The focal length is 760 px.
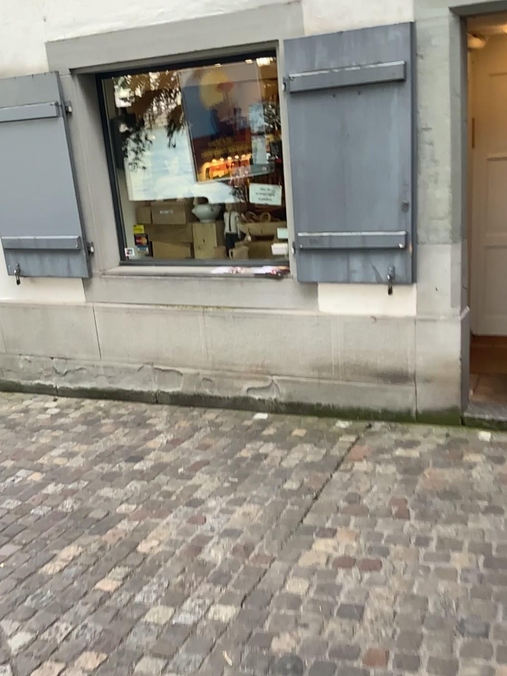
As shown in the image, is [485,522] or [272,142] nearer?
[485,522]

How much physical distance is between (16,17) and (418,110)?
2471 mm

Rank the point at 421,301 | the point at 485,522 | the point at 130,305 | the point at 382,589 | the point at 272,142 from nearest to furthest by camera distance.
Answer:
the point at 382,589 < the point at 485,522 < the point at 421,301 < the point at 272,142 < the point at 130,305

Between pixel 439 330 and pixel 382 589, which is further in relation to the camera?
pixel 439 330

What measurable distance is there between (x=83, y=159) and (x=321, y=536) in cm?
281

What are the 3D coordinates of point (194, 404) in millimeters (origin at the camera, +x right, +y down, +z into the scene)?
(-369, 416, 4665)

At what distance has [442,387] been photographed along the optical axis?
4099 mm

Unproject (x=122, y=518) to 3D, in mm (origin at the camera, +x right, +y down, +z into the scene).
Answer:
(-579, 802, 3308)

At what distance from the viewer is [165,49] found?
4162mm

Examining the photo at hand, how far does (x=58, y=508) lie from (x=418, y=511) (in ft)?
5.34

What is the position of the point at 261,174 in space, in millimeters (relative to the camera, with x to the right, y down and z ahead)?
(46, -964, 4502)

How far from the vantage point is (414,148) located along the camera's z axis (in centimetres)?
375

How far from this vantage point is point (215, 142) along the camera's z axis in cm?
461

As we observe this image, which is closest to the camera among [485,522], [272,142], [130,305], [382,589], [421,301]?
[382,589]

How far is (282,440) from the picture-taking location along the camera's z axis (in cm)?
404

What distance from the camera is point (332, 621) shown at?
8.00ft

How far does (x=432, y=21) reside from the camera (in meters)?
3.56

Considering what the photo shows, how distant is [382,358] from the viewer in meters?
4.16

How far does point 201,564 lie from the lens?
2.86 metres

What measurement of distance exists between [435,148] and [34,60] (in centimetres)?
244

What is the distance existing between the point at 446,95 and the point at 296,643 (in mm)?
2596

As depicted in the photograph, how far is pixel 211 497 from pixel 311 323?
50.2 inches
